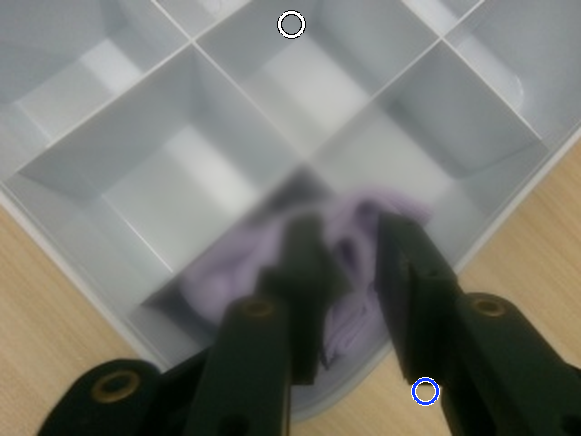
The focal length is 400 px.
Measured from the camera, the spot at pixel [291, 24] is 197 millimetres away.
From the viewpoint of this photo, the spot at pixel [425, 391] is 188 millimetres away.
